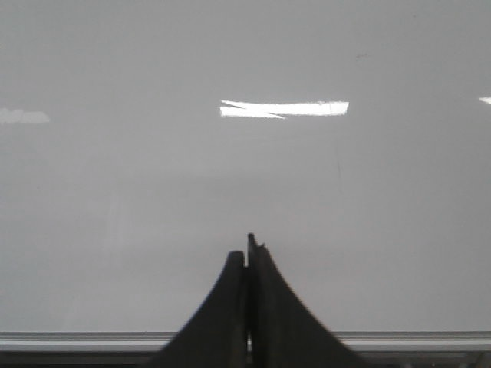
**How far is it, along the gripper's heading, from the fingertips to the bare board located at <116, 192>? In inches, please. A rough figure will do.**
About 9 inches along the axis.

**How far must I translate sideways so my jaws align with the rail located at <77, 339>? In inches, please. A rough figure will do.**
Maybe 6 inches left.

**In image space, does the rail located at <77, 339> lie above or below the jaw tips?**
The rail located at <77, 339> appears below the jaw tips in the photo.

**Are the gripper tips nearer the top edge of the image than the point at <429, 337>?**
Yes.

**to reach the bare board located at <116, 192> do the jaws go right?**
No.

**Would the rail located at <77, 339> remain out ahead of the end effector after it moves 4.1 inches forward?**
Yes.

